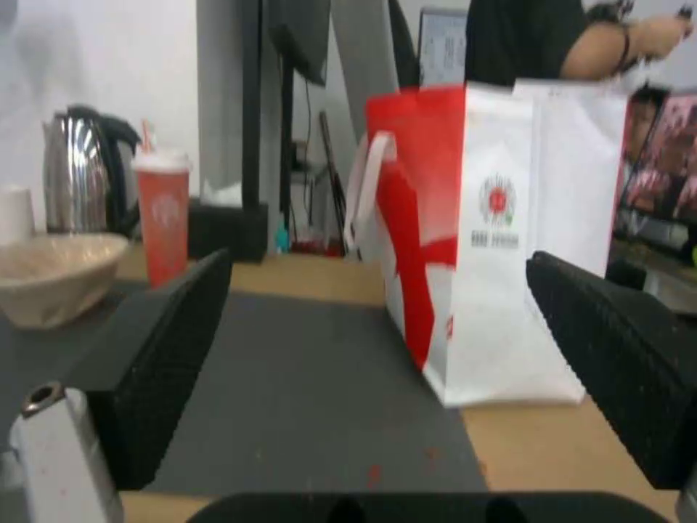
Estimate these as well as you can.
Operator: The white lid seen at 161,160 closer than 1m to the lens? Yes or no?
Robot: Yes
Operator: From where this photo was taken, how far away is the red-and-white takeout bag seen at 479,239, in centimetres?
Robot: 40.9cm
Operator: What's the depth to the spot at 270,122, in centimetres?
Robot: 132.1cm
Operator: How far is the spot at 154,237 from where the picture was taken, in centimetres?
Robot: 56.3cm
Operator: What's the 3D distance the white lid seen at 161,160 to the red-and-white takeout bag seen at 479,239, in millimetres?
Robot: 472mm
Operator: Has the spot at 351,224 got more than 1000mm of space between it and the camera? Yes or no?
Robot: No
